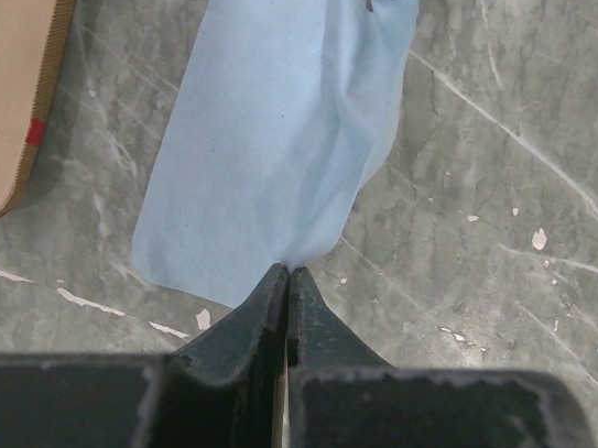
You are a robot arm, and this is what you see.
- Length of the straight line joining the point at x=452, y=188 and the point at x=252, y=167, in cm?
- 8.2 centimeters.
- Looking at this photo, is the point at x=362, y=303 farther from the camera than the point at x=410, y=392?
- Yes.
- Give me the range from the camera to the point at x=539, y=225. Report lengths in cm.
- 19.2 centimeters.
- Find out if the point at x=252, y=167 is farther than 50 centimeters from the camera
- No.
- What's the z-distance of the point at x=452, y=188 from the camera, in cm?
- 19.3 centimeters.
